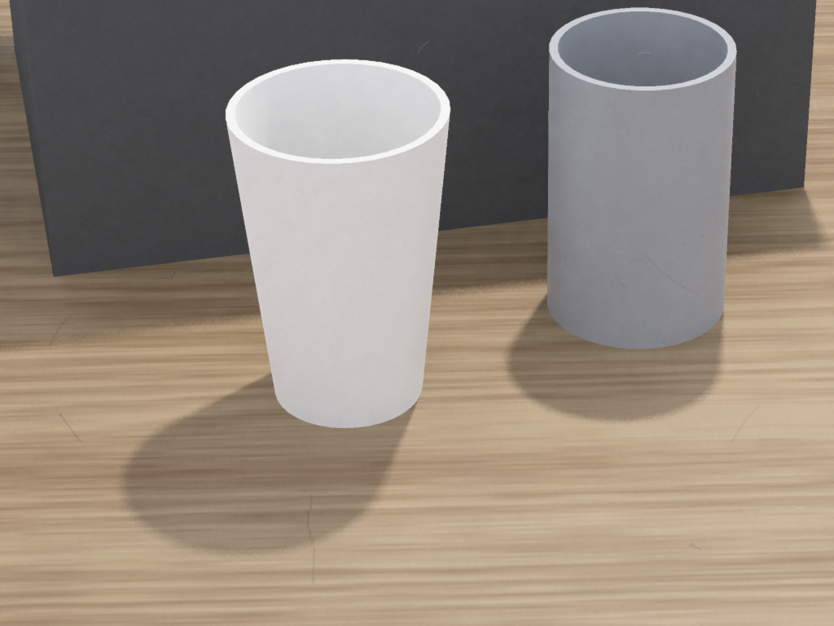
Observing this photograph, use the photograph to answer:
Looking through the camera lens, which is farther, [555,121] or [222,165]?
[222,165]

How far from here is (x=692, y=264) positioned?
0.947 metres

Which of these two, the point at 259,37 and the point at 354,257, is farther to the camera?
the point at 259,37

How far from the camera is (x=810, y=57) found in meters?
1.029

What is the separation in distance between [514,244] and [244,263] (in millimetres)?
105

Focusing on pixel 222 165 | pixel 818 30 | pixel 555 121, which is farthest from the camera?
pixel 818 30

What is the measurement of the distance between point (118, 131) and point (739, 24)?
241mm

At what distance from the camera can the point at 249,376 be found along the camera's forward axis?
949 millimetres

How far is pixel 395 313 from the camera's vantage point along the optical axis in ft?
2.943

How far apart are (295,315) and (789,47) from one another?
0.248 m

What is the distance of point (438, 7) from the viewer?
0.985m

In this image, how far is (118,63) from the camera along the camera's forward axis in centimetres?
97.1

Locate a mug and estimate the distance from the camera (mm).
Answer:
(638, 175), 922 mm

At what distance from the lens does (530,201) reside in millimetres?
1037

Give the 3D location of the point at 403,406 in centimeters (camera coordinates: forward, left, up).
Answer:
(92.6, 0.5, -3.3)

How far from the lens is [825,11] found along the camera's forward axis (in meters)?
1.198

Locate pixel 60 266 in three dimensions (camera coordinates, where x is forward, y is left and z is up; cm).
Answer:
(101.0, 13.6, 1.8)
